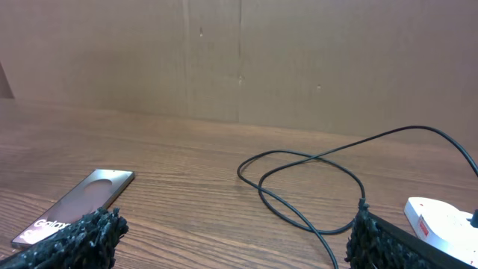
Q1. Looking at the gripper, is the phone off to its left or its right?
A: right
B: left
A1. B: left

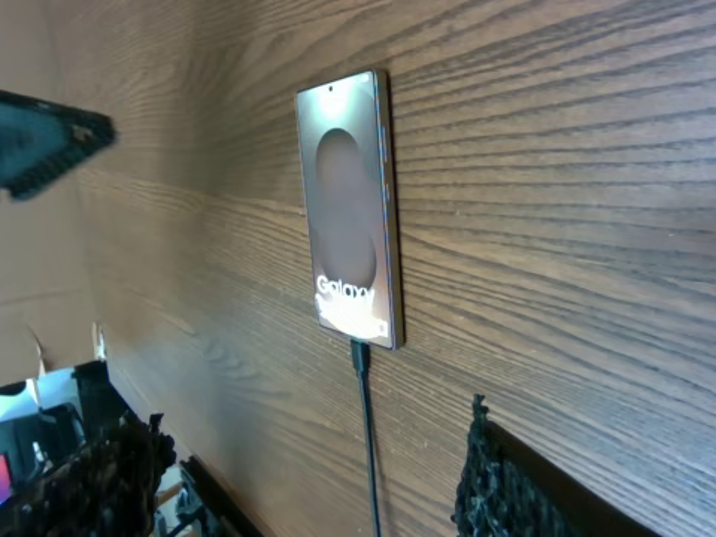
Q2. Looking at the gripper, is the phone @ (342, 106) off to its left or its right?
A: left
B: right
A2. B: right

